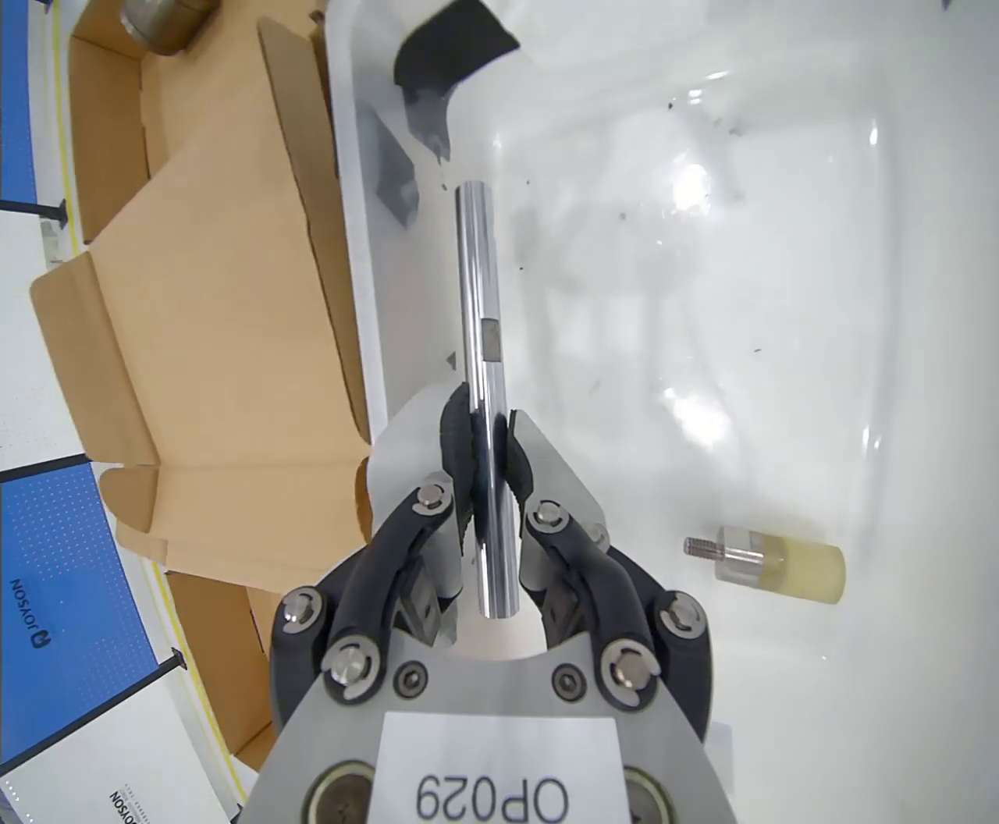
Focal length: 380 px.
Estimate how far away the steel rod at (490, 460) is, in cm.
13.1
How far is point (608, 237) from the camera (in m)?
0.179
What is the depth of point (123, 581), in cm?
205.3
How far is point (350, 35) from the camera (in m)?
0.119
